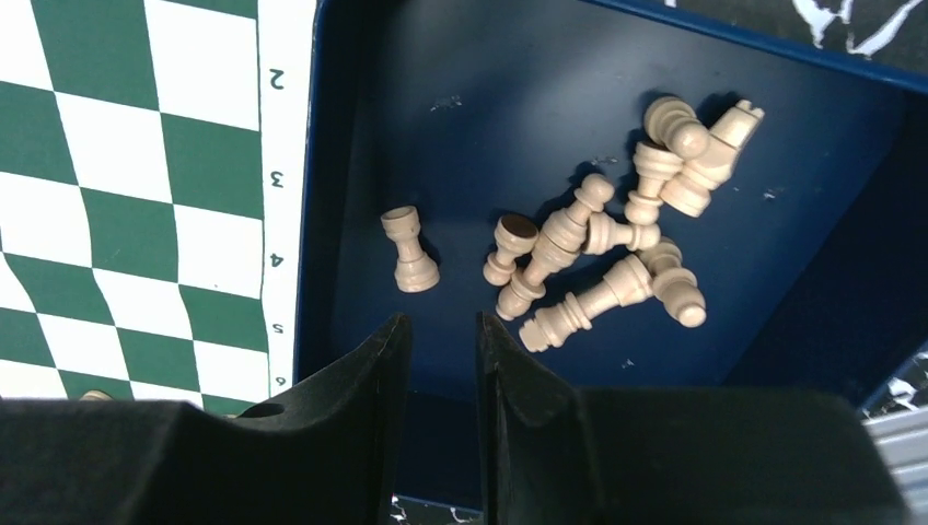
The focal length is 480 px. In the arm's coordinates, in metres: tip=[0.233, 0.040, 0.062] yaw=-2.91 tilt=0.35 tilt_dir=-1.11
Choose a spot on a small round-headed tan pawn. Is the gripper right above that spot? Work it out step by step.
Small round-headed tan pawn: at (517, 232)
Where the gripper would land: (453, 248)
Gap right in the image ≈ 0.025 m
Gap up in the image ≈ 0.014 m
Image right, in the arm's axes = (cos(yaw), sin(yaw)) = (cos(-2.91), sin(-2.91)) = (-0.973, -0.230)
Image up, in the arm's axes = (-sin(yaw), cos(yaw)) = (0.230, -0.973)
Move = gap right × image right + gap up × image up = 0.025 × (-0.973, -0.230) + 0.014 × (0.230, -0.973) = (-0.021, -0.019) m
Goal = tip + move = (0.233, 0.040) + (-0.021, -0.019) = (0.212, 0.021) m
Length of the move = √((-0.021)² + (-0.019)²) = 0.028 m
Lined up (within 0.02 m)? 0.028 ≥ 0.02, so no
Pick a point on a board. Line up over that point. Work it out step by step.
Board: at (155, 86)
Where the gripper would land: (453, 248)
Gap right in the image ≈ -0.104 m
Gap up in the image ≈ 0.061 m
Image right, in the arm's axes = (cos(yaw), sin(yaw)) = (cos(-2.91), sin(-2.91)) = (-0.973, -0.230)
Image up, in the arm's axes = (-sin(yaw), cos(yaw)) = (0.230, -0.973)
Move = gap right × image right + gap up × image up = -0.104 × (-0.973, -0.230) + 0.061 × (0.230, -0.973) = (0.115, -0.035) m
Goal = tip + move = (0.233, 0.040) + (0.115, -0.035) = (0.348, 0.005) m
Length of the move = √(0.115² + (-0.035)²) = 0.120 m
Lined up before the move (within 0.02 m)? 0.120 ≥ 0.02, so no
